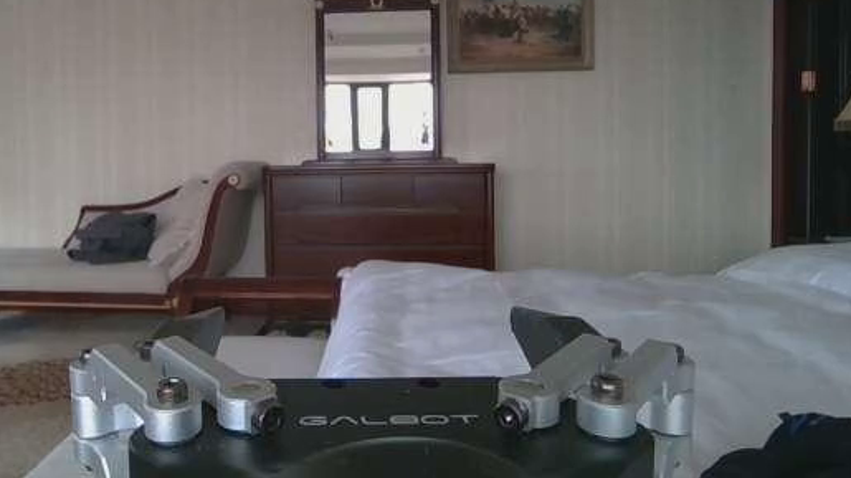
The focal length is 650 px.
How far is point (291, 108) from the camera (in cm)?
375.1
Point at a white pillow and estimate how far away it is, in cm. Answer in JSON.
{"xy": [828, 267], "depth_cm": 148.5}
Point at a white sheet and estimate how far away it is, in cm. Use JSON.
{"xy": [772, 349], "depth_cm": 98.9}
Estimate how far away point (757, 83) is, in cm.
351.2
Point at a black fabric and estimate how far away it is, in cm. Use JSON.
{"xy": [116, 237], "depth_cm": 329.9}
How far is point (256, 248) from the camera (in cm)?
368.2
